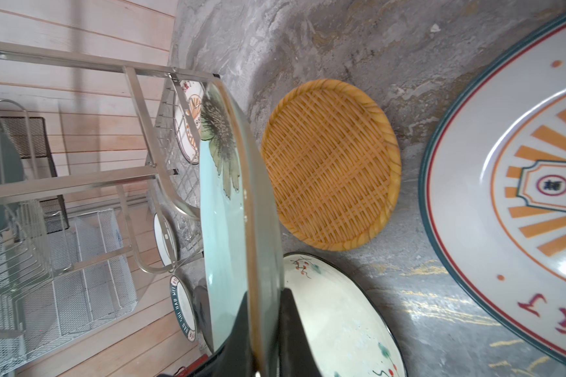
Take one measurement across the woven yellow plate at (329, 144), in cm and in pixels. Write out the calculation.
True size: about 17.1 cm
Edge pixels: (311, 81), (356, 247)
Size in the image = sqrt((356 - 311)^2 + (247 - 81)^2) = 172 px
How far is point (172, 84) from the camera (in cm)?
35.8
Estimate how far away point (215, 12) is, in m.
0.377
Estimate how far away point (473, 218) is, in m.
0.165
